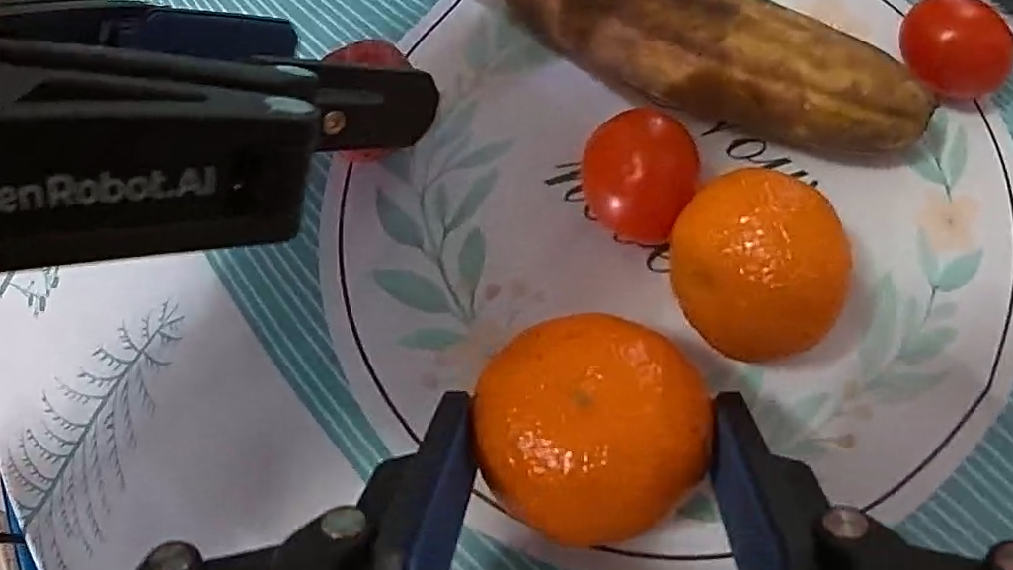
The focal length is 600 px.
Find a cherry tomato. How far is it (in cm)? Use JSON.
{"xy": [641, 155], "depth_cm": 13.3}
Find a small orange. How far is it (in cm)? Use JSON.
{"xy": [591, 414], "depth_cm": 10.3}
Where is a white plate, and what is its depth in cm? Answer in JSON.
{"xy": [460, 240], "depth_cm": 15.4}
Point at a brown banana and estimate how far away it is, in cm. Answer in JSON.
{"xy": [636, 17], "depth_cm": 14.0}
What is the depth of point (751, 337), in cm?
11.4
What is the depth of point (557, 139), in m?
0.162
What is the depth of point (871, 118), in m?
0.132
